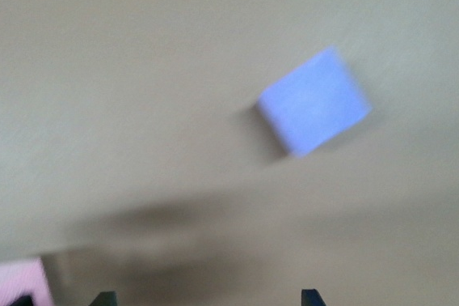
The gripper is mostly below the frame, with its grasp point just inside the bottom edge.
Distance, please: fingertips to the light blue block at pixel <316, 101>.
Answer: The fingertips are 15.3 cm from the light blue block at pixel <316, 101>.
